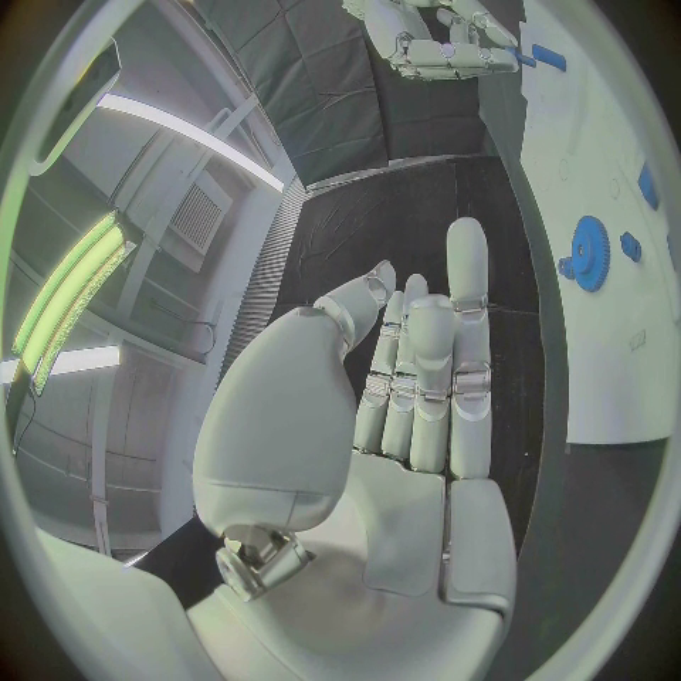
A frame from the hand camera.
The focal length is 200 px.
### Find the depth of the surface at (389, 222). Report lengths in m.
0.905 metres, roughly.

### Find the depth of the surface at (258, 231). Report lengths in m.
1.595 metres, roughly.

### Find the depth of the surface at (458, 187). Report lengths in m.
0.763 metres, roughly.

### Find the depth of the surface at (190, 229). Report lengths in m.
1.327 metres, roughly.

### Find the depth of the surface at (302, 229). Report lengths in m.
1.255 metres, roughly.

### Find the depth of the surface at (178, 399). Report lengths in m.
1.250 metres, roughly.

